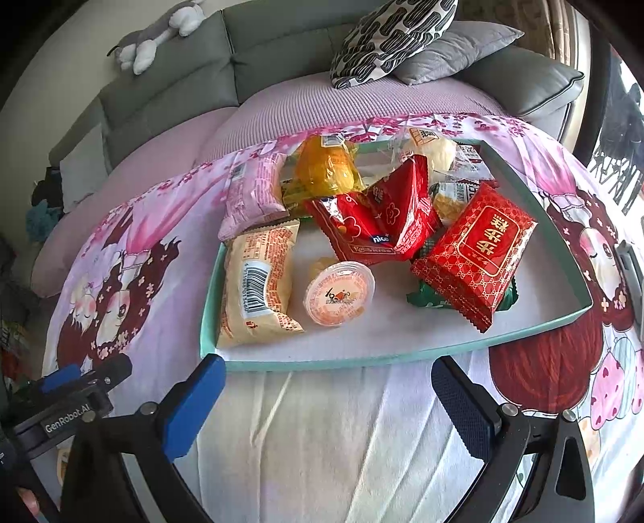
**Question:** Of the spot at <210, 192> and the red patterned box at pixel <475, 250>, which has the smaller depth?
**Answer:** The red patterned box at pixel <475, 250> is the nearer one.

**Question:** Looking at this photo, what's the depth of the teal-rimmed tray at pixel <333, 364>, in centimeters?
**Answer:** Depth: 15 centimeters.

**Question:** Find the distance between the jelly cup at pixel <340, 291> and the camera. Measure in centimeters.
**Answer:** I'd estimate 15 centimeters.

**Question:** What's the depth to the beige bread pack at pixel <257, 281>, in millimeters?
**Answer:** About 157 millimeters from the camera.

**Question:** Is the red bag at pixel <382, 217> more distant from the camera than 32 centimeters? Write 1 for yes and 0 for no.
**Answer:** 0

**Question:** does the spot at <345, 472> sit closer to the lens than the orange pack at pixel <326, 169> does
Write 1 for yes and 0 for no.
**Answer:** 1

